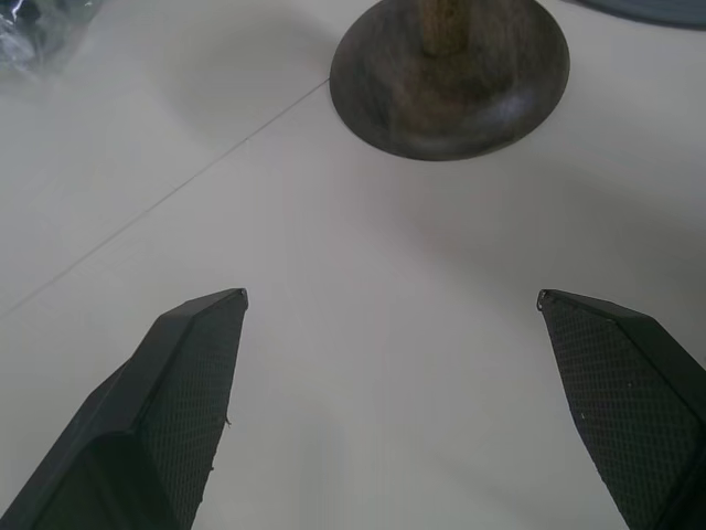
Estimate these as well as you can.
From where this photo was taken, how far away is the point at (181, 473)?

about 67mm

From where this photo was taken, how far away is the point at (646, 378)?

about 67mm

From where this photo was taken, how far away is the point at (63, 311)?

about 271mm

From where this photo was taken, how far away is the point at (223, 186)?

about 277mm

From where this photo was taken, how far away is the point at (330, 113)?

about 282mm

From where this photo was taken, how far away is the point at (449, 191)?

about 242mm

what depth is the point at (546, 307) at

about 101mm

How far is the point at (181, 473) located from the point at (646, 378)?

about 74mm

